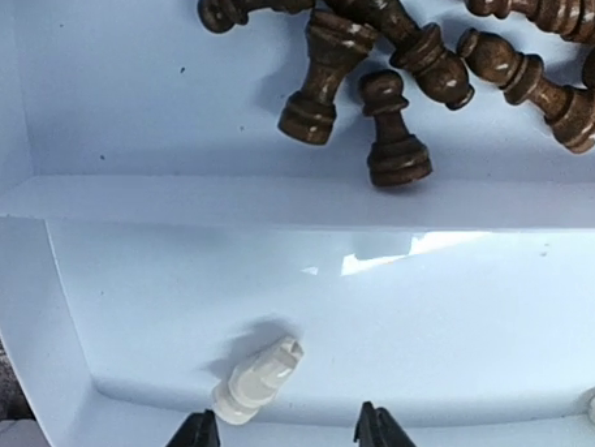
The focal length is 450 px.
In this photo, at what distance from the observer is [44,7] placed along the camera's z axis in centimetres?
10.8

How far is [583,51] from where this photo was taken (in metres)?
0.10

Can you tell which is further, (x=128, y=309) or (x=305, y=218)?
(x=128, y=309)

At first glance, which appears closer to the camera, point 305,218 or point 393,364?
point 305,218

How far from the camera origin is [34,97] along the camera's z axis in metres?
0.12

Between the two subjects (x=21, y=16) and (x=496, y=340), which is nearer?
(x=21, y=16)

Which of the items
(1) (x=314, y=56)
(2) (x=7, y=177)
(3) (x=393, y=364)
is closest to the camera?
(1) (x=314, y=56)

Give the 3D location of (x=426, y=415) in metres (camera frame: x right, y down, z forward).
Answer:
(0.049, 0.073, 0.155)

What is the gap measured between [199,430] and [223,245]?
0.202ft

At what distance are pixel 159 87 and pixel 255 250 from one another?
0.06m

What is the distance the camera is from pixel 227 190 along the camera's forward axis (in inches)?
4.56

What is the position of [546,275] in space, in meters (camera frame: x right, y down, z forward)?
(0.079, 0.017, 0.127)

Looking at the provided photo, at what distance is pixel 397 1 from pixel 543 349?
12.4 centimetres

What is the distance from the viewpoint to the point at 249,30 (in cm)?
10.7

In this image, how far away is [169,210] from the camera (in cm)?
10.7

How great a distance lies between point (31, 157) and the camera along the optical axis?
12.9 cm

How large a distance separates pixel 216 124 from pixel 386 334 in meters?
0.08

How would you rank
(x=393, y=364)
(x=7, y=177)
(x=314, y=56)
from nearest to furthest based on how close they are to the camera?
(x=314, y=56), (x=7, y=177), (x=393, y=364)

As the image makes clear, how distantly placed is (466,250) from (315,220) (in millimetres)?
54

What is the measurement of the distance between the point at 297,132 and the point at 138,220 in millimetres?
44

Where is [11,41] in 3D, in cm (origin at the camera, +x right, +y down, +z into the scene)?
(-8.9, -5.6, 11.1)

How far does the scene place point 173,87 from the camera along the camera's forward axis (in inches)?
4.54

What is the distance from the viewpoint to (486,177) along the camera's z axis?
0.383 ft
